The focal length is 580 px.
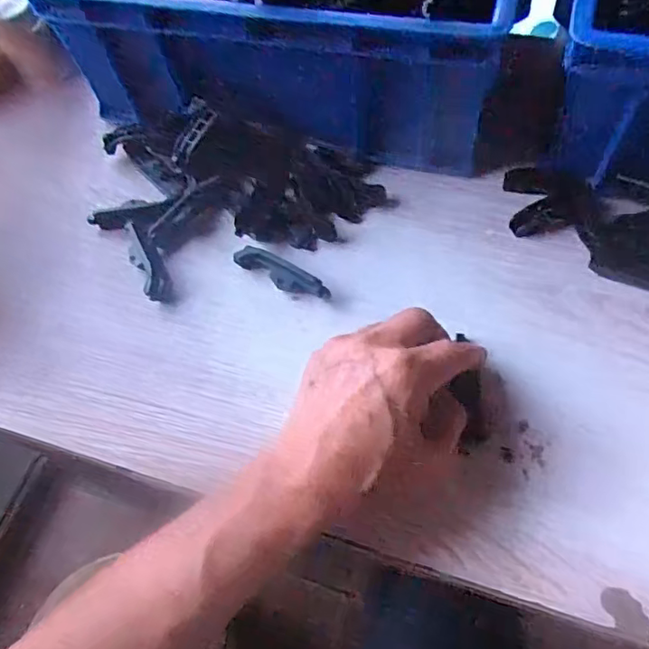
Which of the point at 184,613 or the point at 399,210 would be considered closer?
the point at 184,613

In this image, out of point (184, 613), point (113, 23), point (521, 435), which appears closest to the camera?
point (184, 613)

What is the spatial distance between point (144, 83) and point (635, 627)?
47.9cm

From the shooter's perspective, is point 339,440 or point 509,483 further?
point 509,483

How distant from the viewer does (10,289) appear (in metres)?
0.57

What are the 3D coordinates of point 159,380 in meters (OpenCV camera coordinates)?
(-0.112, 0.038, 0.394)

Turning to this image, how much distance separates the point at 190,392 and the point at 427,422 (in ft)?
0.56

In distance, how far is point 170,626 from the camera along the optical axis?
10.53 inches

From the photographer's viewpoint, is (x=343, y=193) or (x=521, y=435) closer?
(x=521, y=435)

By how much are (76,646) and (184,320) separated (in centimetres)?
20.9

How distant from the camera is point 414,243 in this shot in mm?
426

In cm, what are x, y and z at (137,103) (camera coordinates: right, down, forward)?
(-14.9, -17.6, 46.1)

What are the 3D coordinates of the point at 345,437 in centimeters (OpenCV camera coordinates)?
(1.1, 5.7, 29.1)

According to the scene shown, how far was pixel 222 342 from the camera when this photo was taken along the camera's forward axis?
40.4 centimetres

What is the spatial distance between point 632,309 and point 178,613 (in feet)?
1.08

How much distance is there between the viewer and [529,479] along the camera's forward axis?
33.8 cm

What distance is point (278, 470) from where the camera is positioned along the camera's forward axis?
0.29 meters

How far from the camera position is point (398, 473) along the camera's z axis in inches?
11.66

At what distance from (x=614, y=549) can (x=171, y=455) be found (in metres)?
0.27

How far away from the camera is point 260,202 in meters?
0.44

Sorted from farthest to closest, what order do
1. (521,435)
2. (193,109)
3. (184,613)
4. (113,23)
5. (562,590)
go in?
(193,109) → (113,23) → (521,435) → (562,590) → (184,613)

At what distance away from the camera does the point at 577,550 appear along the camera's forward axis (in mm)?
319

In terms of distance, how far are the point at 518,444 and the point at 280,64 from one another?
0.32 meters
